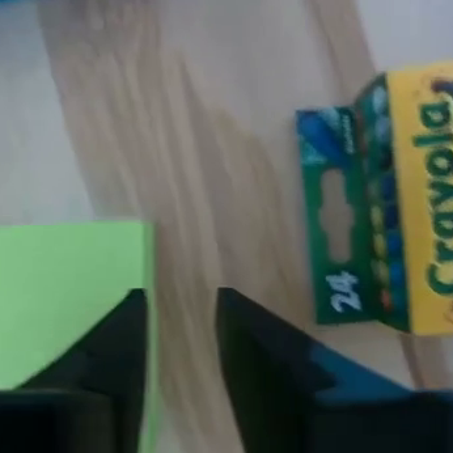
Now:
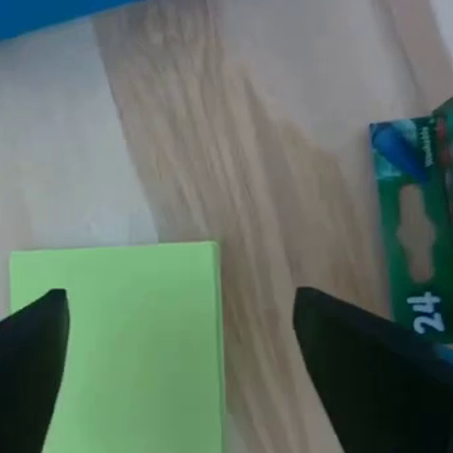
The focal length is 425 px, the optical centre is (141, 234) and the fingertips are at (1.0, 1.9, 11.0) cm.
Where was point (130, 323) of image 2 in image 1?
[62, 301]
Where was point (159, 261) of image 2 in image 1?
[92, 239]
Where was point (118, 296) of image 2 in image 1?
[52, 274]
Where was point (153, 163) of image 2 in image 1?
[91, 145]
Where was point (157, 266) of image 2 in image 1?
[90, 244]
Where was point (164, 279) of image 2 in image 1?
[96, 257]
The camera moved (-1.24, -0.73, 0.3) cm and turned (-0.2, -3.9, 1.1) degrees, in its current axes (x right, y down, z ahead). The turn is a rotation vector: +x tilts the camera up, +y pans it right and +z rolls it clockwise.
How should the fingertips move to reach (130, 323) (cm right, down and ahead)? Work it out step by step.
Same point in image 1: (62, 301)
Lens distortion: small
Without the rotation = (62, 301) rotated by (0.2, 3.9, -1.1) degrees = (93, 300)
Shift in x = 93 - 130 = -37 px
Pixels from centre = 93 - 141 = -48 px
Depth = (focal length * move right - pixels from centre * move ahead) / shift = (425 * (-1.24) - (-48) * 0.3) / (-37) = (-527 - (-14.4)) / (-37) = -512.6 / (-37) = 13.9 cm
Right of the camera = (x - centre x) * depth / focal length = (130 - 141) * 13.9 / 425 = -0.4 cm
Down from the camera = (y - centre y) * depth / focal length = (323 - 234) * 13.9 / 425 = 2.9 cm
Offset = (right, down, depth) - fingertips = (-0.4, 2.9, 13.9) - (1.0, 1.9, 11.0) = (-1.4, 1.0, 2.9) cm
Is that point where the fingertips would close? no
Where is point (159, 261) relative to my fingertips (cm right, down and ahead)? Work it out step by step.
Same point in image 1: (92, 239)
Lens distortion: small
Without the rotation = (92, 239) rotated by (0.2, 3.9, -1.1) degrees = (121, 238)
Shift in x = 121 - 159 = -38 px
Pixels from centre = 121 - 141 = -20 px
Depth = (focal length * move right - pixels from centre * move ahead) / shift = (425 * (-1.24) - (-20) * 0.3) / (-38) = (-527 - (-6)) / (-38) = -521 / (-38) = 13.7 cm
Right of the camera = (x - centre x) * depth / focal length = (159 - 141) * 13.7 / 425 = 0.6 cm
Down from the camera = (y - centre y) * depth / focal length = (261 - 234) * 13.7 / 425 = 0.9 cm
Offset = (right, down, depth) - fingertips = (0.6, 0.9, 13.7) - (1.0, 1.9, 11.0) = (-0.4, -1.0, 2.7) cm
Is that point where the fingertips would close? no
